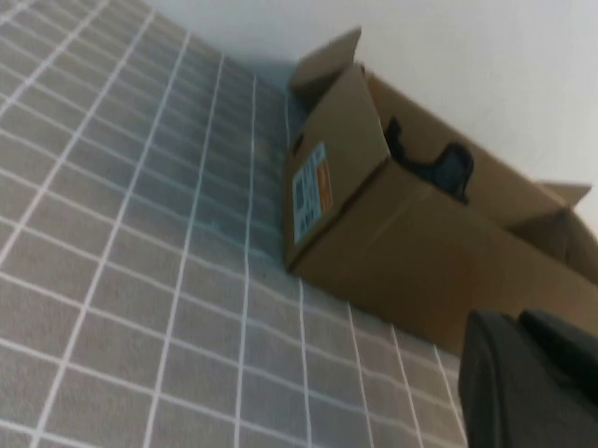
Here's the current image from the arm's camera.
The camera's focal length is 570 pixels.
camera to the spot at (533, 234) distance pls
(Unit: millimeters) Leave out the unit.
662
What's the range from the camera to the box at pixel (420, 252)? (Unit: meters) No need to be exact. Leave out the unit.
0.42
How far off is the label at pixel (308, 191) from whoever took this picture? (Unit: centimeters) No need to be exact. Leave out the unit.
47
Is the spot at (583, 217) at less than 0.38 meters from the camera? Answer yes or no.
No.
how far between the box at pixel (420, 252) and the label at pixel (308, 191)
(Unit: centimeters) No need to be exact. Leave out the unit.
11
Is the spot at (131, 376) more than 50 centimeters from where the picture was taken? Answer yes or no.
No.
